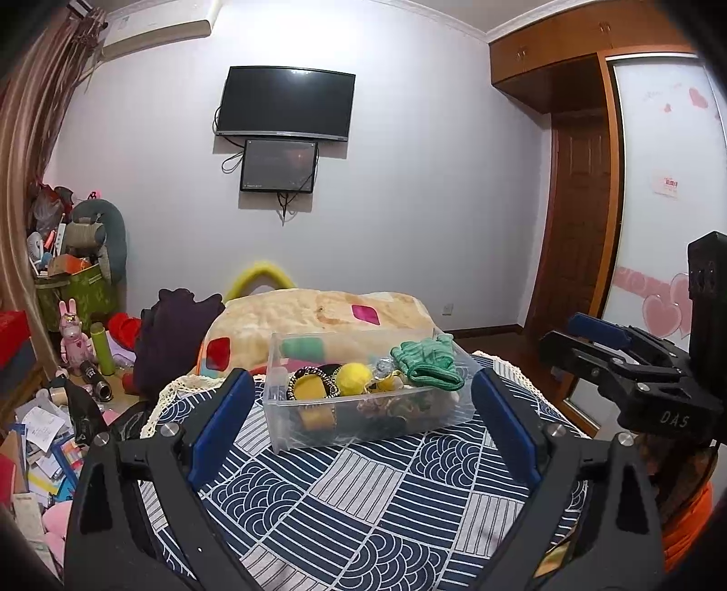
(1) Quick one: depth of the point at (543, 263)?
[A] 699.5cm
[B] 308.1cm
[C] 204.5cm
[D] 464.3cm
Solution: C
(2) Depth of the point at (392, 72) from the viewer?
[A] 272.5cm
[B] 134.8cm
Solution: B
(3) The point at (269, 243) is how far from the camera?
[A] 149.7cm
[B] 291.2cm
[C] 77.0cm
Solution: A
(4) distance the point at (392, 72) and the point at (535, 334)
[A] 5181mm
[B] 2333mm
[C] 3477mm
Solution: B
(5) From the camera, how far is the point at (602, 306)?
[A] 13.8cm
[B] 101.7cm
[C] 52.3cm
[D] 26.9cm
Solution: B
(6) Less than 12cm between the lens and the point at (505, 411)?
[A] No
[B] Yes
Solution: B
